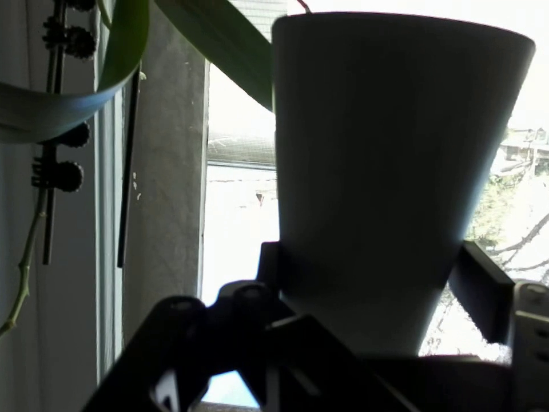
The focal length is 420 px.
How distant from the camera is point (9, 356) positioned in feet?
0.954

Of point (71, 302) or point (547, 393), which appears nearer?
point (547, 393)

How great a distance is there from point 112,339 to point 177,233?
0.315 ft

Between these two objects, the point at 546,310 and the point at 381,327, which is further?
the point at 381,327

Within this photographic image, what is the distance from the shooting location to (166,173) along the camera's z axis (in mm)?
292

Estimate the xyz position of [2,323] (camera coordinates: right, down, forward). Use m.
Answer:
(-0.177, 0.077, 0.280)

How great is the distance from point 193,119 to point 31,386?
22.4 cm

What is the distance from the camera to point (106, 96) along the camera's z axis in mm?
136

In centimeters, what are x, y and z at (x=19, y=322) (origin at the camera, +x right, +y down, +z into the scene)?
(-17.2, 7.9, 29.0)

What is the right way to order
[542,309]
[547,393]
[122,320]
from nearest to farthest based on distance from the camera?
[547,393], [542,309], [122,320]

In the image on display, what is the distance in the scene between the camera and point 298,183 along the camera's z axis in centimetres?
12.3

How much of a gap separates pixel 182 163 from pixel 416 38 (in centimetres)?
22.0

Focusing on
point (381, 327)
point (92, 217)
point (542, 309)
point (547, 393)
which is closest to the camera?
point (547, 393)

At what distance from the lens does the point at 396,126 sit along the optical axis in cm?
10.2

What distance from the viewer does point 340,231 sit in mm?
120

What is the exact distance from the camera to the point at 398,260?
0.121 m

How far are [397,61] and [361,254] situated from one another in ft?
0.177

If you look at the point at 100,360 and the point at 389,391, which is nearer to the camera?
the point at 389,391

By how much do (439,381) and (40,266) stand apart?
0.906ft

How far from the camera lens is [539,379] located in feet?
0.246

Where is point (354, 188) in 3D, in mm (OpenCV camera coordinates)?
(22, -5, 113)

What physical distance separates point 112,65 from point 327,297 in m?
0.108

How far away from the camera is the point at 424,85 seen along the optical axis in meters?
0.097
